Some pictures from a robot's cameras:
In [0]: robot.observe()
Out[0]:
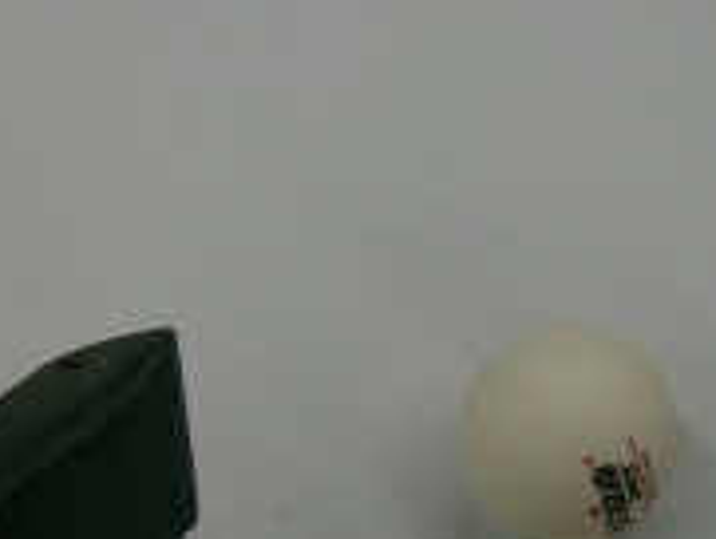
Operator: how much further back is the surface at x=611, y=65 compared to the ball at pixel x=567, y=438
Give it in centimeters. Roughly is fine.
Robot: ~9cm.
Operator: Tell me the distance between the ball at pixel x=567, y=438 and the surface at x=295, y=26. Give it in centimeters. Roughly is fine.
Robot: ~15cm.
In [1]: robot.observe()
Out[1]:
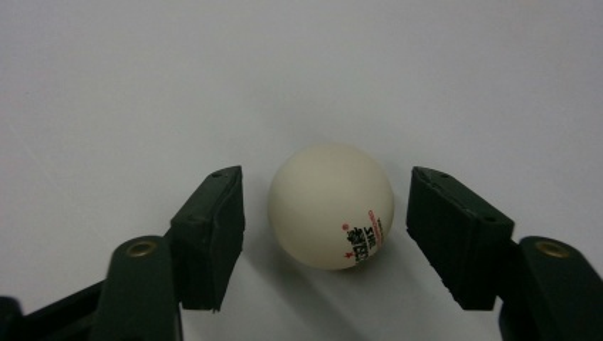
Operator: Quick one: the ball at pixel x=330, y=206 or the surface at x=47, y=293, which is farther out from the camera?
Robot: The surface at x=47, y=293.
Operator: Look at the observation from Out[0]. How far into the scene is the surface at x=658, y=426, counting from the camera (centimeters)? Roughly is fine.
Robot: ~14cm.
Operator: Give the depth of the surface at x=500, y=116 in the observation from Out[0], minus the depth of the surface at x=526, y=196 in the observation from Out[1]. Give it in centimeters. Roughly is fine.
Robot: 10cm.
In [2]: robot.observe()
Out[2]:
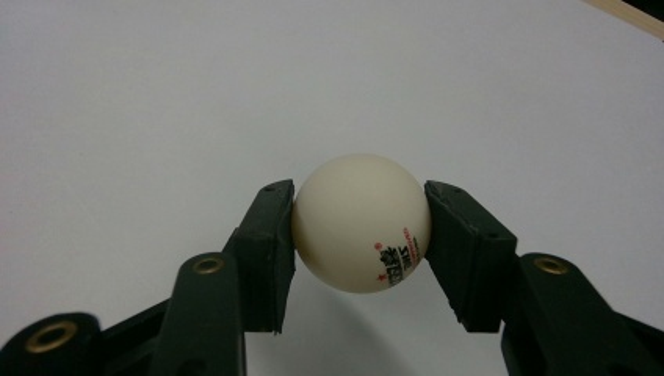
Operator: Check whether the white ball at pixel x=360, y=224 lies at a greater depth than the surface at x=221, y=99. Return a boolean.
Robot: False
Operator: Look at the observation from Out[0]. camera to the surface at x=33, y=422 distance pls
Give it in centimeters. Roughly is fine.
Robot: ~7cm.
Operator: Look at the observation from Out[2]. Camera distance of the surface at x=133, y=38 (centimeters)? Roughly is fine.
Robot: ~21cm.
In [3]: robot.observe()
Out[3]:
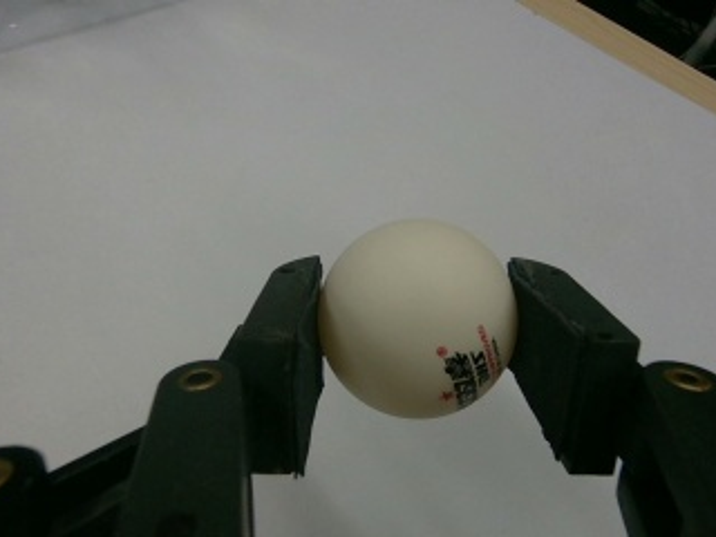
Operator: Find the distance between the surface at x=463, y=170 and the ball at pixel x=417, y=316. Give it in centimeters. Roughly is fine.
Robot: ~19cm.
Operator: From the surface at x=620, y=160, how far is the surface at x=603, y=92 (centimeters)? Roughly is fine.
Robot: ~6cm.
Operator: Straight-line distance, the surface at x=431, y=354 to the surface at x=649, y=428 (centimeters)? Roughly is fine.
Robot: ~3cm.
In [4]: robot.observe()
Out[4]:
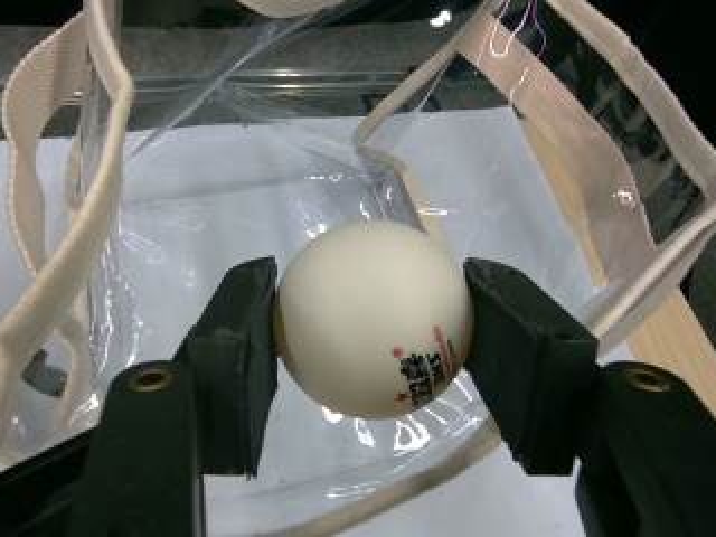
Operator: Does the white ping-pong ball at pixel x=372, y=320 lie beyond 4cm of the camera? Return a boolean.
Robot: True
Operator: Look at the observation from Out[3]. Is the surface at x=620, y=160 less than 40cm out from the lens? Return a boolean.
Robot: True
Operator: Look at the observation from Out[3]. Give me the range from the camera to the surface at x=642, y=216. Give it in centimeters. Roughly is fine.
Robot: ~25cm.
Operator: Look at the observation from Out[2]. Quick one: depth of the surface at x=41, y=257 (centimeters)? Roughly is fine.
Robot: ~14cm.
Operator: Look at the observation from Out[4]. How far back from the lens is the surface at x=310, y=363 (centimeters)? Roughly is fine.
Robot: ~8cm.
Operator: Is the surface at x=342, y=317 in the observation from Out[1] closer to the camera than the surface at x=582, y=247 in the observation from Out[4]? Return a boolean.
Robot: True
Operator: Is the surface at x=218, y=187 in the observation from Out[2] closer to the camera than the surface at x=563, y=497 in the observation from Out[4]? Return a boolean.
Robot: True
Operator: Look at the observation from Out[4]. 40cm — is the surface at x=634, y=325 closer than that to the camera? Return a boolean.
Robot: True
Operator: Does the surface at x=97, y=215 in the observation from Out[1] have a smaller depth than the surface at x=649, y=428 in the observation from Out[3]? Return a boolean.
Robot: False
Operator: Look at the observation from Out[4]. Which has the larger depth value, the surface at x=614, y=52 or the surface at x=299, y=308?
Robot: The surface at x=614, y=52.
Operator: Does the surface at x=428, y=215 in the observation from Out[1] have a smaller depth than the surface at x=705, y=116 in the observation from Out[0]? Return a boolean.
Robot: True
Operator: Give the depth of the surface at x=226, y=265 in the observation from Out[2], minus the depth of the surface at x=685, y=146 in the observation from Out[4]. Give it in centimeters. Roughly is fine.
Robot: -12cm.
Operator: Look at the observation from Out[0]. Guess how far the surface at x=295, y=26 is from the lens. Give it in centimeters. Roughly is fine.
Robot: ~24cm.
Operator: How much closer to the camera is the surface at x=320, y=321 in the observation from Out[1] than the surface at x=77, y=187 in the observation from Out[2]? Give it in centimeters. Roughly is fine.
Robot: 5cm.
